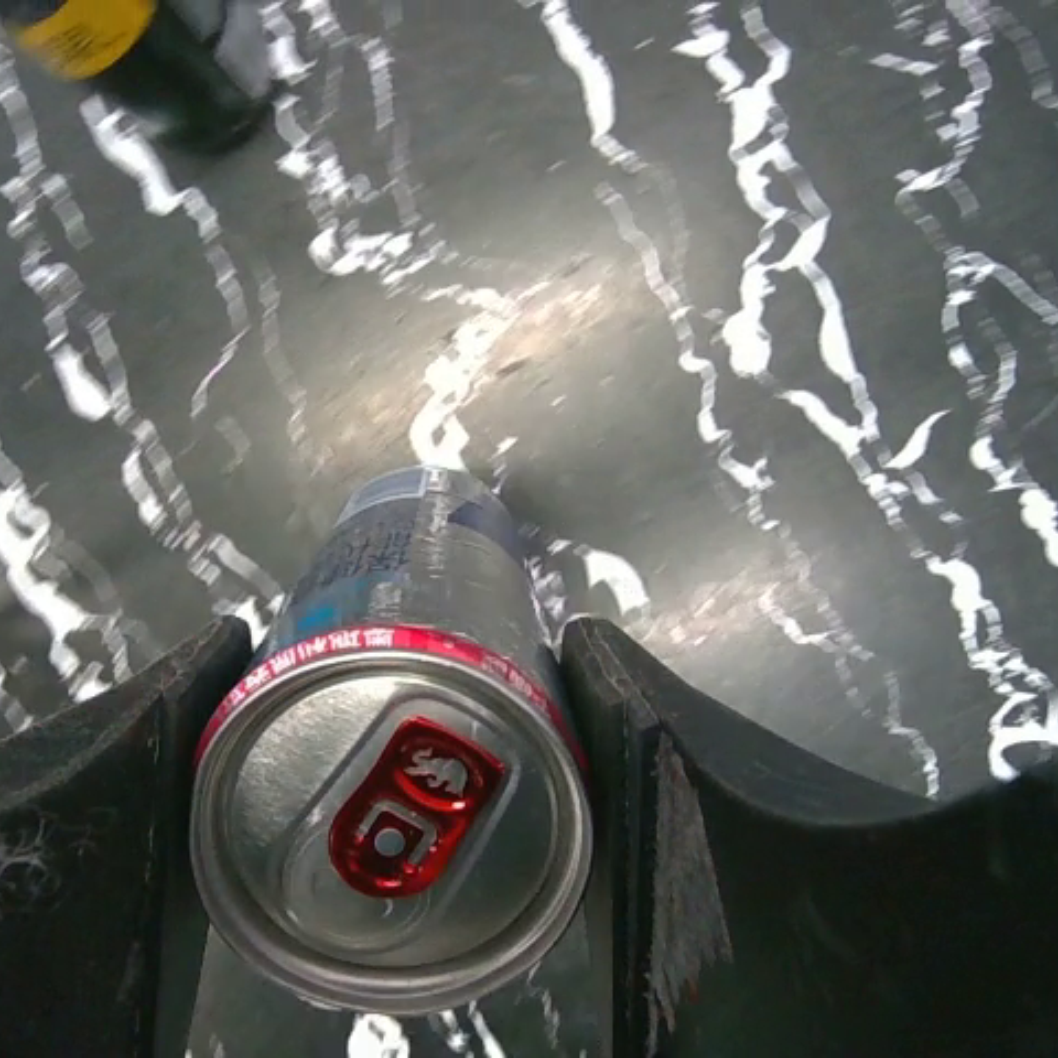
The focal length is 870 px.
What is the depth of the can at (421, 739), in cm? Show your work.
Physical size ≈ 4.7 cm
Edges: (193, 804), (560, 701)
Apparent size = √((560 - 193)² + (804 - 701)²) = 381 px
Depth = focal length × physical size / apparent size = 870 × 4.7 / 381 = 10.7 cm
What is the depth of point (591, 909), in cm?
12.3
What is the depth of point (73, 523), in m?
0.304
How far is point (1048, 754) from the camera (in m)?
0.292
